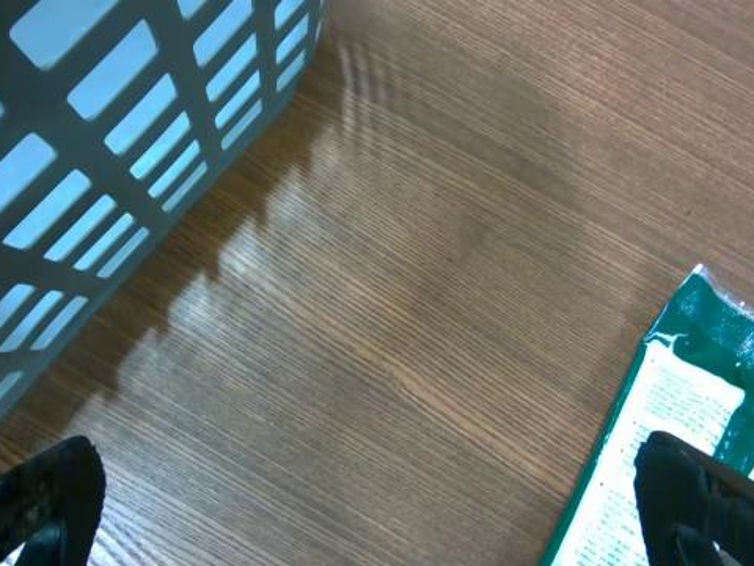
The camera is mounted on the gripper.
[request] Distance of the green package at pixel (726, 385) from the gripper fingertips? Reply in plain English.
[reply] Straight-line range from the fingertips to the green package at pixel (726, 385): 24.3 cm.
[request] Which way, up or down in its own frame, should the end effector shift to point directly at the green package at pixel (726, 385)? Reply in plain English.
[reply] In the gripper's frame, pointing straight at the green package at pixel (726, 385) requires the gripper to move down.
